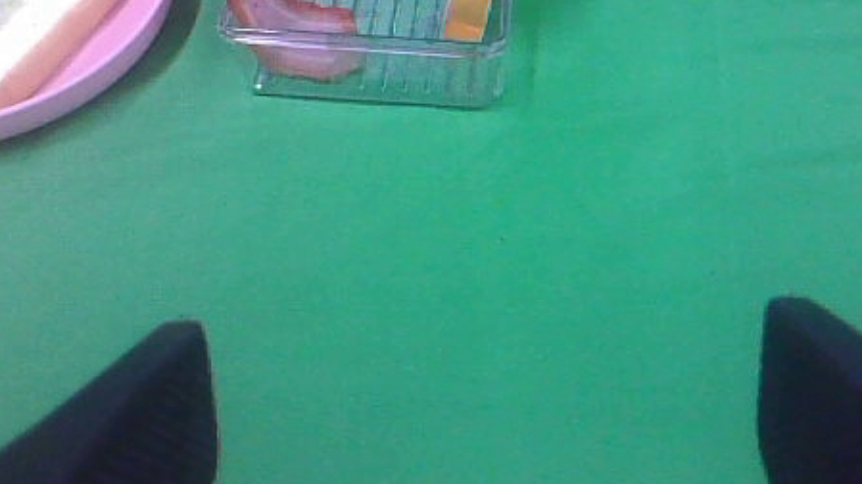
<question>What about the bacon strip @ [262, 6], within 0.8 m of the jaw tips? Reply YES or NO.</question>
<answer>YES</answer>
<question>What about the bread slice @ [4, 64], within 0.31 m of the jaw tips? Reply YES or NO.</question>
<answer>NO</answer>
